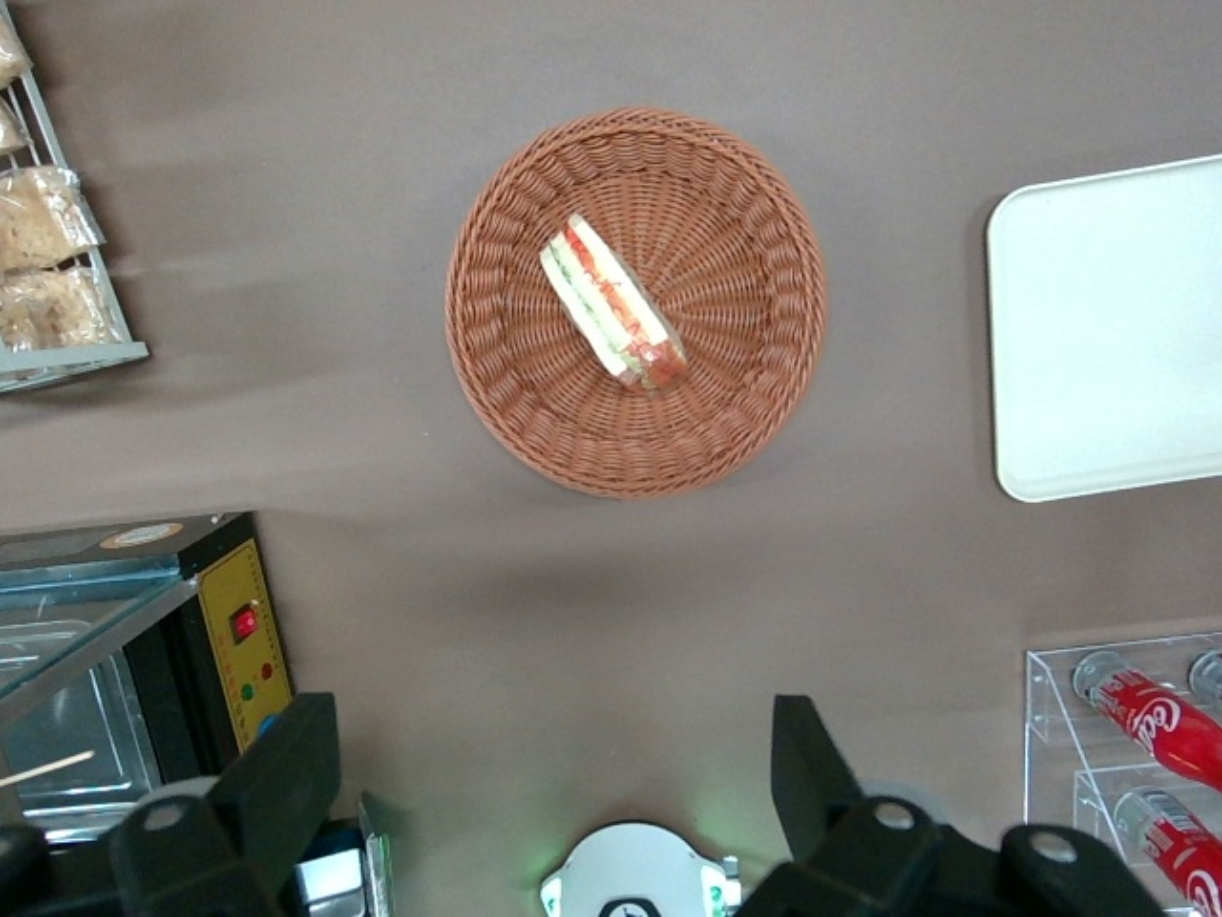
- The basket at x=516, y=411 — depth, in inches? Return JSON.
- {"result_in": 24.0}
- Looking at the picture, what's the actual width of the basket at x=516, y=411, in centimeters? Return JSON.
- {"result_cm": 29.3}
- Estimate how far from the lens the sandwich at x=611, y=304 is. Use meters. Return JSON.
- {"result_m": 0.522}
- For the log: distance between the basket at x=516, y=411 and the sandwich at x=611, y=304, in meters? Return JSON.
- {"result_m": 0.137}
